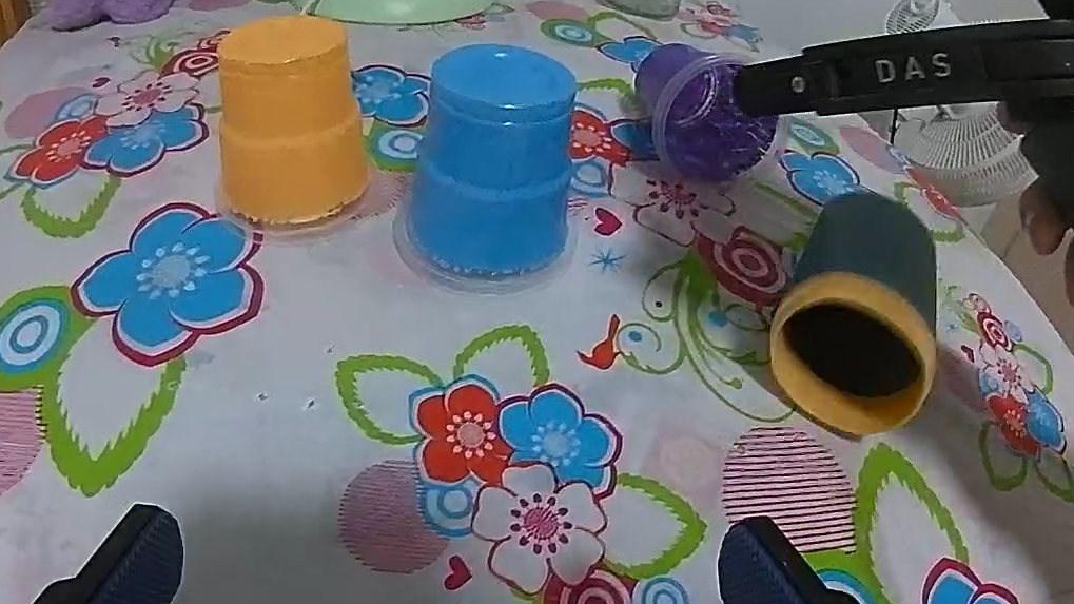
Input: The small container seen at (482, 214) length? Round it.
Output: 9 centimetres
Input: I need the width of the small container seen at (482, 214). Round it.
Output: 6 centimetres
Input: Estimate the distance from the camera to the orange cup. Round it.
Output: 25 centimetres
